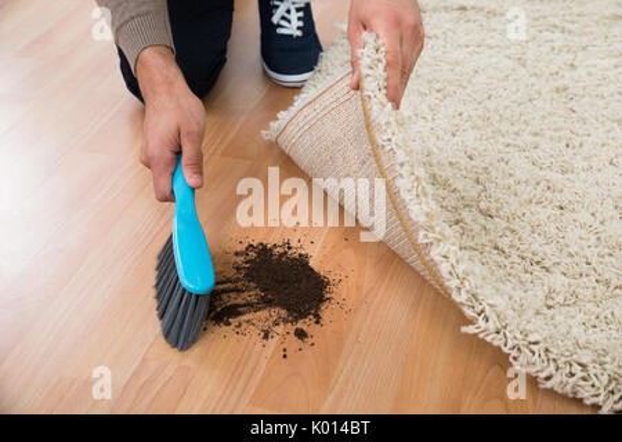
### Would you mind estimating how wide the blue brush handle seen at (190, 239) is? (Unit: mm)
about 38 millimeters

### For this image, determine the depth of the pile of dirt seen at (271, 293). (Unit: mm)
about 908 millimeters

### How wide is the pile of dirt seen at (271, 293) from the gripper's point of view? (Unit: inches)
about 5.6 inches

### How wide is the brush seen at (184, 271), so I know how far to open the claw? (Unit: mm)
about 67 millimeters

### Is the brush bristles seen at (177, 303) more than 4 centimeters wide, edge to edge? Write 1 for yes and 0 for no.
1

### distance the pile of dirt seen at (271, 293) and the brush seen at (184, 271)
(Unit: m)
about 0.121 meters

